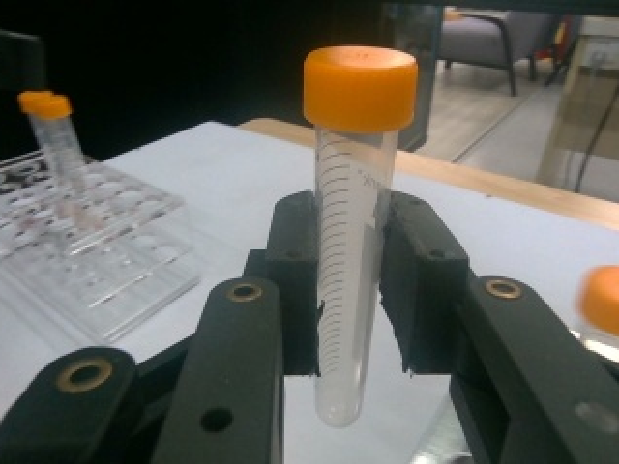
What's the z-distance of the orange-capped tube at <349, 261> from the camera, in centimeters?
Around 9.1 centimeters.
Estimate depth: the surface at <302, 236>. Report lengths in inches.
It's about 3.3 inches away.
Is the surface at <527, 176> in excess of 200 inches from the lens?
no
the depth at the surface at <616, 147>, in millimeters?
Estimated at 1298 millimeters.
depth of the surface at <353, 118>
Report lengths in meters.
Approximately 0.068 meters.
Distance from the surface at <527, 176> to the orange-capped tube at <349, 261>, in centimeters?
It's about 219.6 centimeters.
